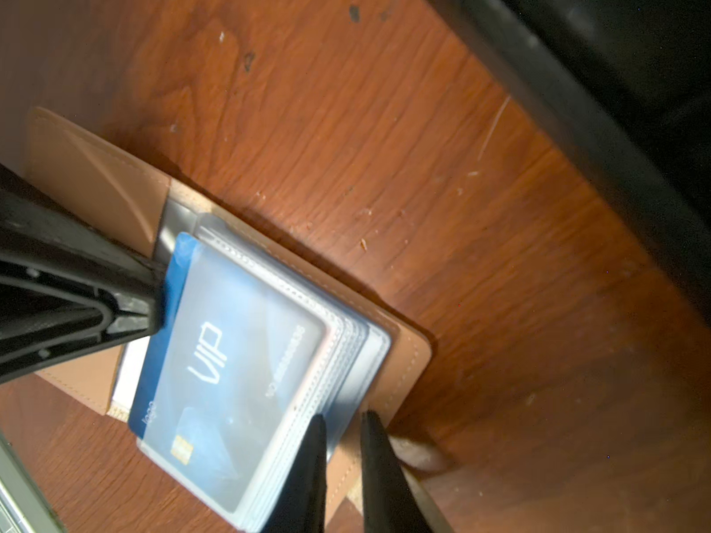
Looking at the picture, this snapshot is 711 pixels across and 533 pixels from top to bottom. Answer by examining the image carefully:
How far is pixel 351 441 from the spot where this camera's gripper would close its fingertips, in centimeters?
0.5

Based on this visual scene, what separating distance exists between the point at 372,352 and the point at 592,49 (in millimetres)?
82

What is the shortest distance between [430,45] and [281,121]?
44 millimetres

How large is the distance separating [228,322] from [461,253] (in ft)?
0.250

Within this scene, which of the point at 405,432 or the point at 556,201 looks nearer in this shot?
the point at 556,201

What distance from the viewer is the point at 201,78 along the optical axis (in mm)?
93

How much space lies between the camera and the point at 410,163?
0.079 m

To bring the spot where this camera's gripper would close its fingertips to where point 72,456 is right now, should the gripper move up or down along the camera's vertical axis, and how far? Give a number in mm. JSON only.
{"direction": "down", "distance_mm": 47}

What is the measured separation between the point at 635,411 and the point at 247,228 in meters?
0.116

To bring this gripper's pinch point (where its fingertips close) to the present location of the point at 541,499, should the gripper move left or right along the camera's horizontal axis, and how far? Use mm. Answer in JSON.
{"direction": "right", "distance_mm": 55}

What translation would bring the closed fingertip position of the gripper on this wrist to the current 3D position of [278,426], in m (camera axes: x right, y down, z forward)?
(-0.025, 0.001, 0.005)

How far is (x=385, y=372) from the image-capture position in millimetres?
91

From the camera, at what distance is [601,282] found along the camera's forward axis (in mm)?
72

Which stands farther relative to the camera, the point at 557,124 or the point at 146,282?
the point at 146,282

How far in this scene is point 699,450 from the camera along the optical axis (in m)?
0.073

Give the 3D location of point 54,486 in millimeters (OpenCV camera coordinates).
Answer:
(-178, 121, 173)

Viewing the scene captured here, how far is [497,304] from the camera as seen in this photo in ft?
0.262

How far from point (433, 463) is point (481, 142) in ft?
0.294

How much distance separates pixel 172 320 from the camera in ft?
0.351

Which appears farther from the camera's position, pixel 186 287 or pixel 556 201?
pixel 186 287

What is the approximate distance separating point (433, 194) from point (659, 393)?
7.0 cm

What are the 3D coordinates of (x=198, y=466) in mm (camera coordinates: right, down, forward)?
(-62, 73, 117)

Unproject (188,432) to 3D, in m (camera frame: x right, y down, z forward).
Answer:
(-0.065, 0.060, 0.115)

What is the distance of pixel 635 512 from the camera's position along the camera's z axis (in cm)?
8.1

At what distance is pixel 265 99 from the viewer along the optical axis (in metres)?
0.088
